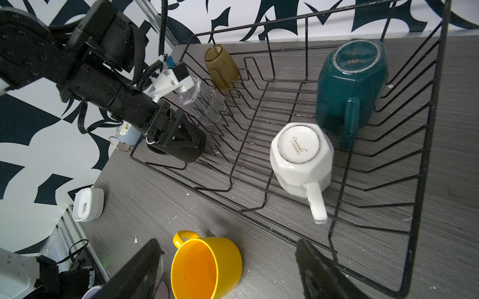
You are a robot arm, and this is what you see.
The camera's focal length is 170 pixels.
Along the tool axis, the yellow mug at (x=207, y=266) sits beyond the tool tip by five inches.
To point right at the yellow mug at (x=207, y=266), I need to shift one inch to the left and nine inches down.
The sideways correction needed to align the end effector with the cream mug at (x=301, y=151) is three inches to the right.
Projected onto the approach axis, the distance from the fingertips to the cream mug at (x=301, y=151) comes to four inches.
